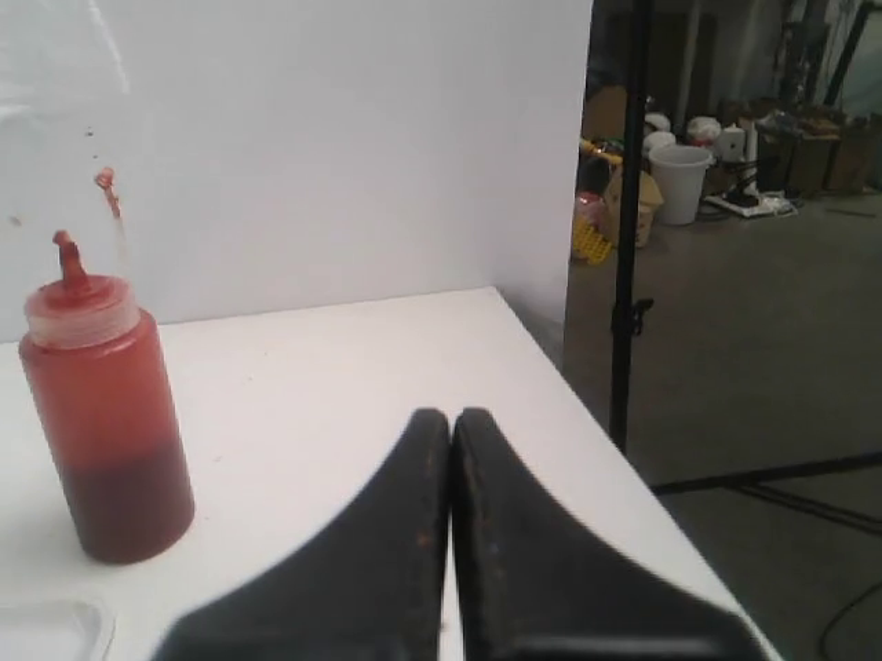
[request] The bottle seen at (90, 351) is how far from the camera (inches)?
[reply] 14.5 inches
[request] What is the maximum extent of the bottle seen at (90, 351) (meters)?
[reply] 0.207 meters
